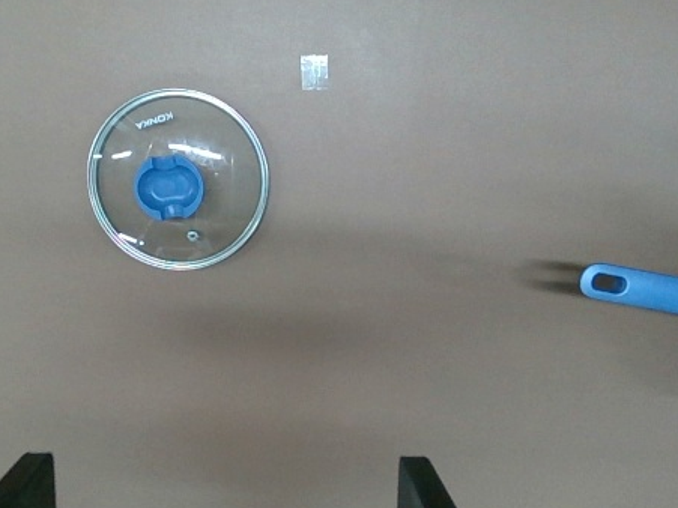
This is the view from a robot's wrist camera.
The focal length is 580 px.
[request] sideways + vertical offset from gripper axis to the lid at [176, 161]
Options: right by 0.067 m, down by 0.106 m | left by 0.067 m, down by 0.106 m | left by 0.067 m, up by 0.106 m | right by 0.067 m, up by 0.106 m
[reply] left by 0.067 m, up by 0.106 m
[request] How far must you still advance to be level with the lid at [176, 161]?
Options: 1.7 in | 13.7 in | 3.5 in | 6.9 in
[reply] 13.7 in
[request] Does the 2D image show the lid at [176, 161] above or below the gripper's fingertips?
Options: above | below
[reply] above
